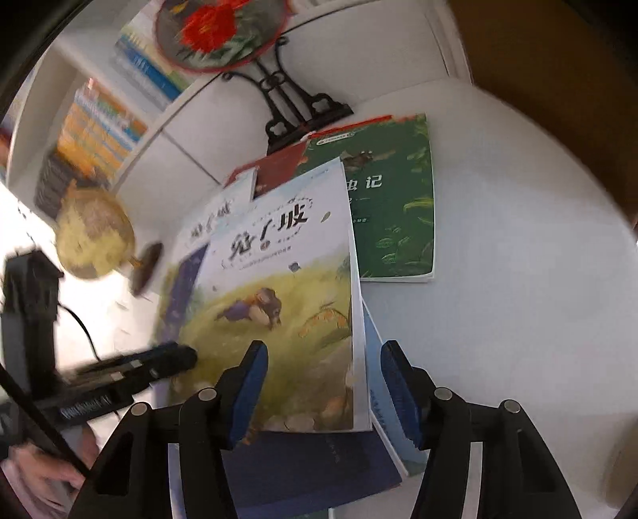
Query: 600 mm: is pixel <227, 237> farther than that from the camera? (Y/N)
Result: N.
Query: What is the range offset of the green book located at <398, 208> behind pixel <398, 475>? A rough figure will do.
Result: 104 mm.
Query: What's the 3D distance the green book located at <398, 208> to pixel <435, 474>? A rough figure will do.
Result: 187 mm.
